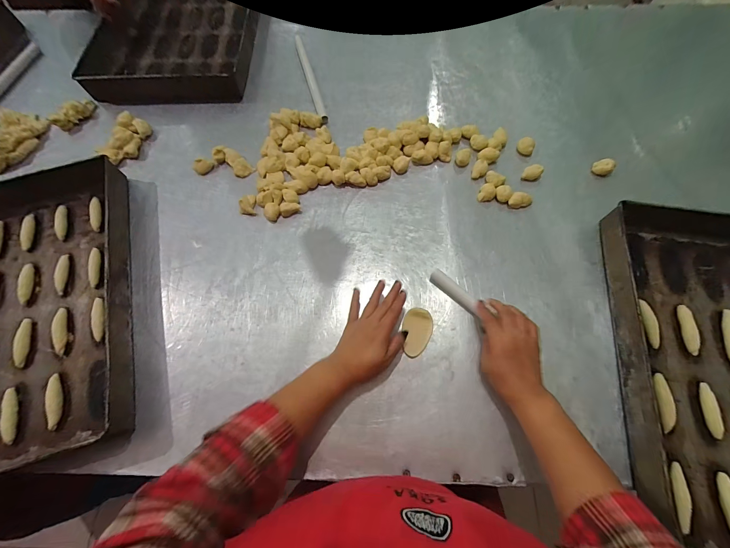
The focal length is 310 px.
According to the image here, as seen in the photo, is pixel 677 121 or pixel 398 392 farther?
pixel 677 121

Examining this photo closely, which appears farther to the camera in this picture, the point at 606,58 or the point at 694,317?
the point at 606,58

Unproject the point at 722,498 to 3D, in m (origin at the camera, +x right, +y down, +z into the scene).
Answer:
(0.472, 0.297, 0.405)

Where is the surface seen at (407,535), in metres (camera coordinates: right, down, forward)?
(0.028, 0.173, 0.203)

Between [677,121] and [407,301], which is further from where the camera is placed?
[677,121]

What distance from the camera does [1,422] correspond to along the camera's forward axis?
0.456 m

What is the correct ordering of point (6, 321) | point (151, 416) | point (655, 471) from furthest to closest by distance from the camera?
point (6, 321) → point (151, 416) → point (655, 471)

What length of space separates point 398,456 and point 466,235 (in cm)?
38.1

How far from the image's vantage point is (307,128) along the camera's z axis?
68.0 centimetres

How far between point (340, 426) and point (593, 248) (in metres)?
0.534

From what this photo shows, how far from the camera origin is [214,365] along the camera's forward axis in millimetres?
488

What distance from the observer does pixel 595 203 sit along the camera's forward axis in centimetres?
60.0

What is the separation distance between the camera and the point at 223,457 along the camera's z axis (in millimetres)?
310

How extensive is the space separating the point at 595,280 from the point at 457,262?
9.34 inches

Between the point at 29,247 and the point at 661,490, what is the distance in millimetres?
1068

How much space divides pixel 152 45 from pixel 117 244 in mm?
644

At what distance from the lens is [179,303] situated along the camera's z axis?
0.531 meters

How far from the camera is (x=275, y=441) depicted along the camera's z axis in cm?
33.4

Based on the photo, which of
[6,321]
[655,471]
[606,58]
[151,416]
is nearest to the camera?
[655,471]

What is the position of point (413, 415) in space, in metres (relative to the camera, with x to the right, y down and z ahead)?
(0.072, 0.210, 0.456)

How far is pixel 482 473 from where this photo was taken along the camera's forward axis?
0.428 m

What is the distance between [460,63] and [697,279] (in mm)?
665

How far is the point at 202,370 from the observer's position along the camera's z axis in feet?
1.591
